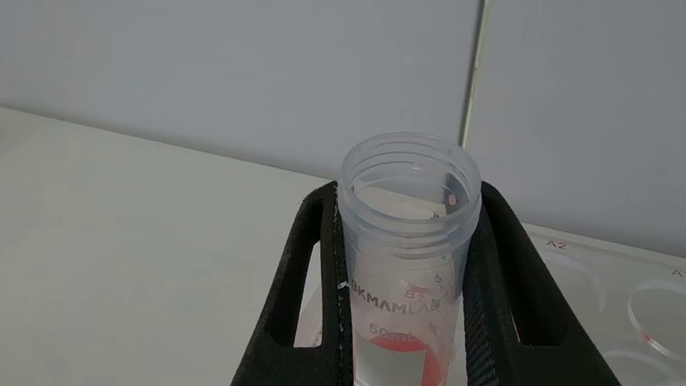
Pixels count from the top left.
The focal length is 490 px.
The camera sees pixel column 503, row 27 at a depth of 22.4 cm.
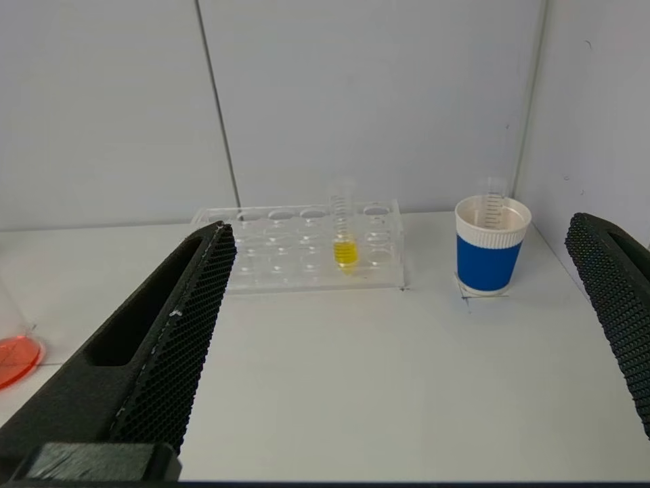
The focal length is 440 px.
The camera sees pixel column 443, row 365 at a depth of 39.5 cm.
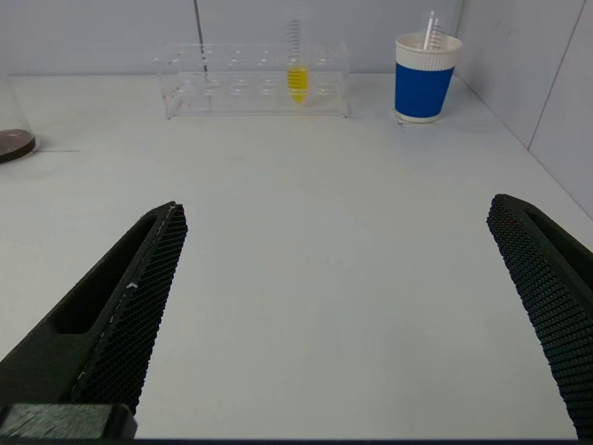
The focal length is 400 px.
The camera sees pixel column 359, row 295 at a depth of 28.3 cm.
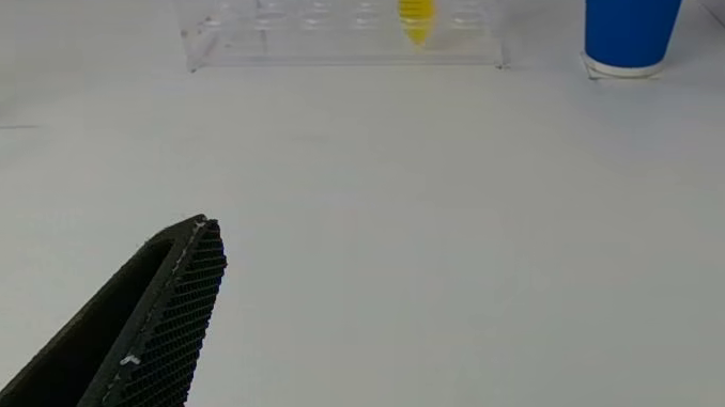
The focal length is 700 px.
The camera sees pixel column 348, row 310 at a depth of 31.4 cm.
